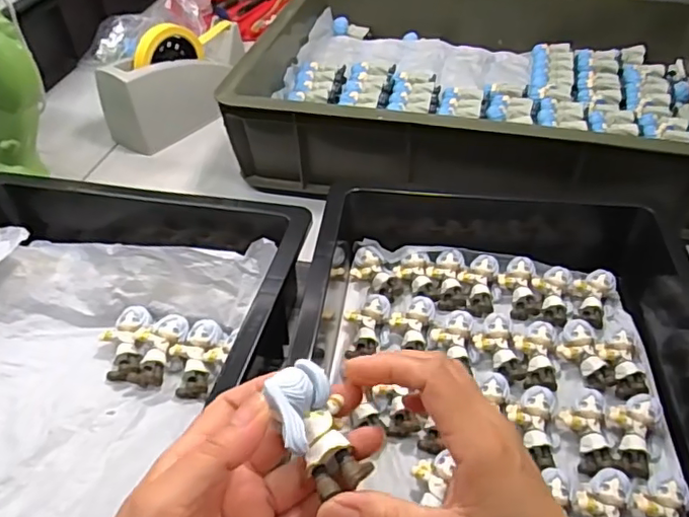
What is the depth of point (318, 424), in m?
0.24
